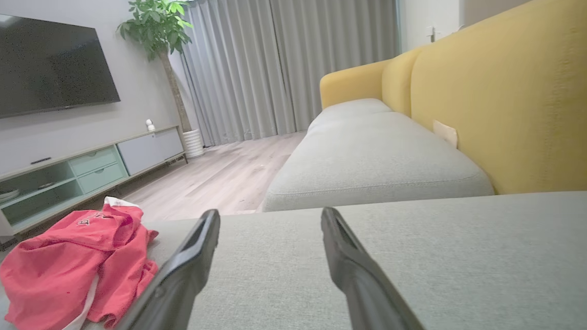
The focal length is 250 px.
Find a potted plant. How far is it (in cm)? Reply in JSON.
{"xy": [159, 22], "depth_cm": 290.3}
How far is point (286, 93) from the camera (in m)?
3.626
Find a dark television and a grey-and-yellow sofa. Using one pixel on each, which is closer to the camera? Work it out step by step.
Dark television: pixel (31, 64), depth ≈ 188.7 cm
Grey-and-yellow sofa: pixel (374, 155), depth ≈ 71.0 cm
Depths: 71.0 < 188.7
Answer: grey-and-yellow sofa
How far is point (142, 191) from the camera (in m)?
2.391
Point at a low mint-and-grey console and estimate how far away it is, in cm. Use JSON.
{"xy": [67, 181], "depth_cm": 190.5}
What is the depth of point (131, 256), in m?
0.344
